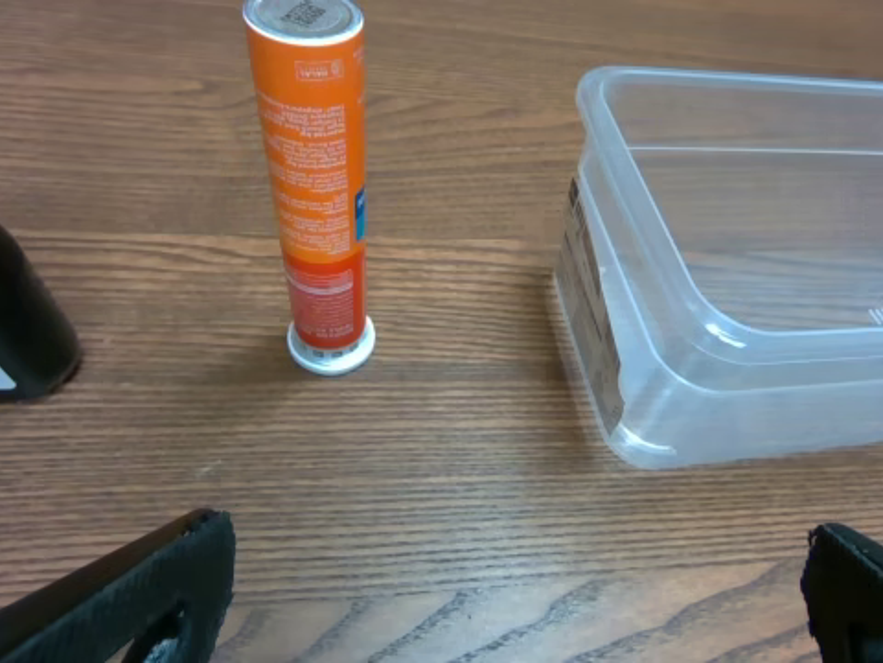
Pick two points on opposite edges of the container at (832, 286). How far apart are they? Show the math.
Physical span ≈ 14.8 cm
Edge pixels: (829, 80), (829, 446)
Apparent span = 446 − 80 = 366 px
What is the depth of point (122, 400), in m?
0.21
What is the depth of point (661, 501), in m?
0.23
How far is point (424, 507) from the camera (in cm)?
21.2
